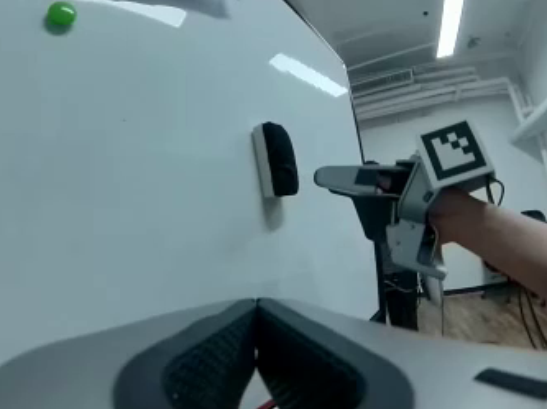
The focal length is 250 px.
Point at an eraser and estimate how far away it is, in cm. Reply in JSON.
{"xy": [278, 160], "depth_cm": 35.0}
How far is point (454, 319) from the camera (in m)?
1.85
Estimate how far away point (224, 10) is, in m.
0.39
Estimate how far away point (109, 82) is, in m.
0.22
